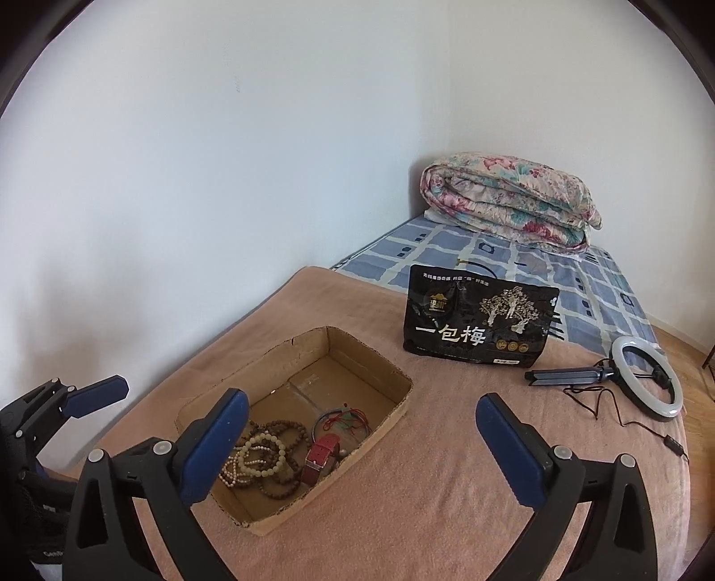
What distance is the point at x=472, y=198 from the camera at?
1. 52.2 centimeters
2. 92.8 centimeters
2. 92.8 centimeters
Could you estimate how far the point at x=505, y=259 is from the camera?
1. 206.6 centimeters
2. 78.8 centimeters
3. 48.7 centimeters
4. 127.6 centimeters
2. 78.8 centimeters
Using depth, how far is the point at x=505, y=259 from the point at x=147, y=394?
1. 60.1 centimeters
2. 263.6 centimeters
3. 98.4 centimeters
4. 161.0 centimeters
3. 98.4 centimeters
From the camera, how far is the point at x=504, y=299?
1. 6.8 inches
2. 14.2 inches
2. 14.2 inches
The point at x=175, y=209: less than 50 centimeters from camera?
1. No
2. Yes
2. Yes
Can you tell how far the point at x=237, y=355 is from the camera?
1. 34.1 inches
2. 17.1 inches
2. 17.1 inches
